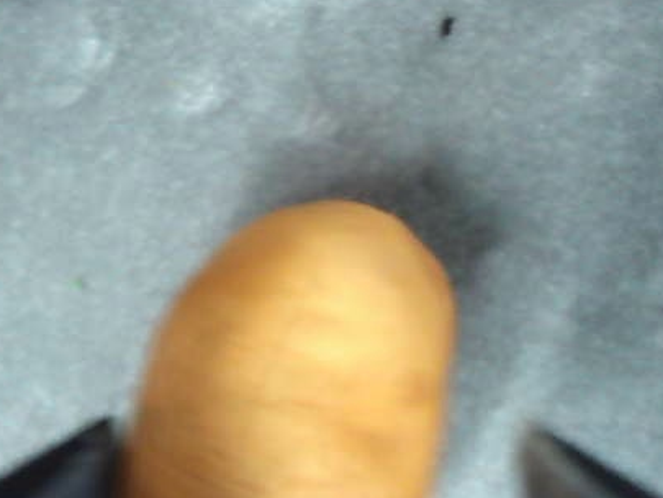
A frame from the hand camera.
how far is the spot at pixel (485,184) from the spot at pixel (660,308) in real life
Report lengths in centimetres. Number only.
4.6
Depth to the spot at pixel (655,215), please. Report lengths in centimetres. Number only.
15.7
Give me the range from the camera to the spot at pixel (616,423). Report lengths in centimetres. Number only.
16.1
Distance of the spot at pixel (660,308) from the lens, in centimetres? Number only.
15.8
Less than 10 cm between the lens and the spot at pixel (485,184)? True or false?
False
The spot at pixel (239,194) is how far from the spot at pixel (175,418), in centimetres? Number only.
6.3
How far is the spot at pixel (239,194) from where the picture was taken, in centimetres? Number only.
16.3
